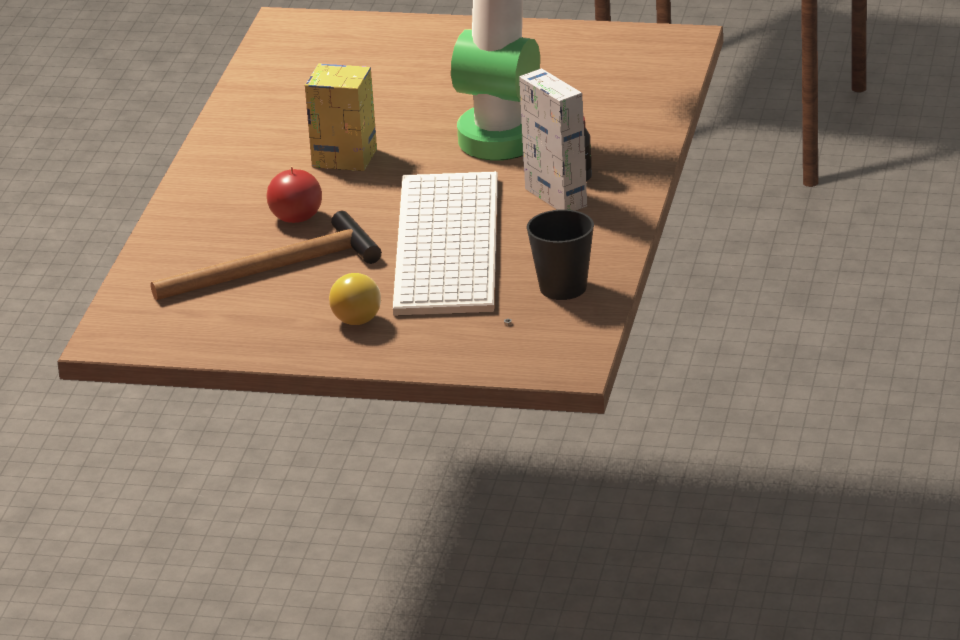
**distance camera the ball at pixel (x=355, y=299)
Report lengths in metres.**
4.51

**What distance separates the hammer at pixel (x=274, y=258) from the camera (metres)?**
4.68

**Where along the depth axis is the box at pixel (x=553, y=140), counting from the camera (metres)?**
4.74

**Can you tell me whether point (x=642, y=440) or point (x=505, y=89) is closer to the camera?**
point (x=505, y=89)

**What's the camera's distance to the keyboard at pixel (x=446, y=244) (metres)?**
4.70

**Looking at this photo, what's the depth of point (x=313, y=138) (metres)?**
4.91

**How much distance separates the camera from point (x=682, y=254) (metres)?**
6.21

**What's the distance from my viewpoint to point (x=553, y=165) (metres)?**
4.76

